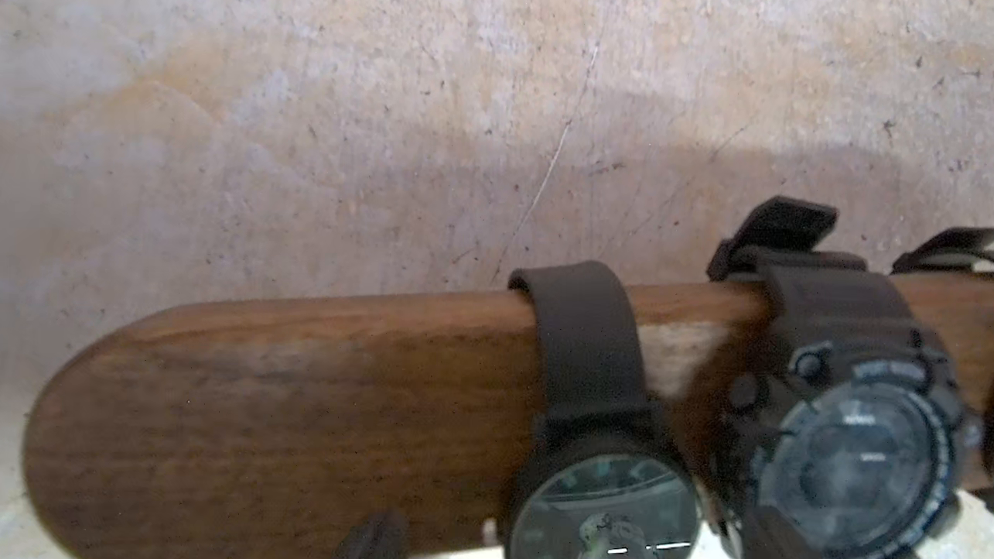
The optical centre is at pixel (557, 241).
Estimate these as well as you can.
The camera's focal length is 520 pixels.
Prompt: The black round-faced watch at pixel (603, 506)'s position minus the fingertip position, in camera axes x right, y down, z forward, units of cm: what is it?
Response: (0.7, -0.5, 0.1)

